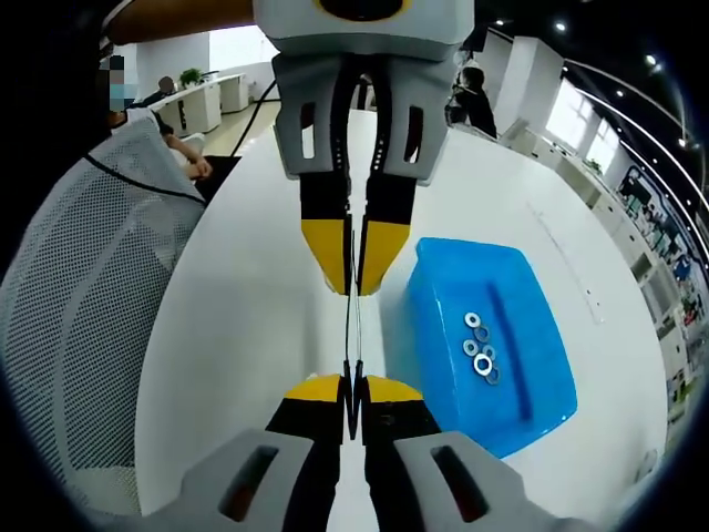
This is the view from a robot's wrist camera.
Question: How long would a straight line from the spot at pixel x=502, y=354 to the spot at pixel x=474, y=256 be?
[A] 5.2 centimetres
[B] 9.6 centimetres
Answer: [B] 9.6 centimetres

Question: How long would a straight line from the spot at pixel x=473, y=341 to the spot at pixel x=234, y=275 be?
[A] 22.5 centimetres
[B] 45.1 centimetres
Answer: [A] 22.5 centimetres

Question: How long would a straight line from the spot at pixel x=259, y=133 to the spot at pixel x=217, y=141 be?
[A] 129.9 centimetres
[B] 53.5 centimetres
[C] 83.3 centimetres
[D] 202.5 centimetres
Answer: [B] 53.5 centimetres

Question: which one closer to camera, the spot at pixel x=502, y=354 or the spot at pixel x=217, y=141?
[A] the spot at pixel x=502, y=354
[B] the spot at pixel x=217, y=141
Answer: [A] the spot at pixel x=502, y=354

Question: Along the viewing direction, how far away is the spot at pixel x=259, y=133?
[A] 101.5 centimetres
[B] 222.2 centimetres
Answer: [B] 222.2 centimetres

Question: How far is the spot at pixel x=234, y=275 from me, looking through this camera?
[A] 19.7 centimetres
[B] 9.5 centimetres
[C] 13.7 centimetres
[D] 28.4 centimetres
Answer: [A] 19.7 centimetres

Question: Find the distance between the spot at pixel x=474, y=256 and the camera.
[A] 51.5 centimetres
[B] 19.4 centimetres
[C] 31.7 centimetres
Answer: [B] 19.4 centimetres

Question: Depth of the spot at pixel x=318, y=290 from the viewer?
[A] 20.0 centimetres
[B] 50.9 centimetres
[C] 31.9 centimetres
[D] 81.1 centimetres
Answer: [A] 20.0 centimetres

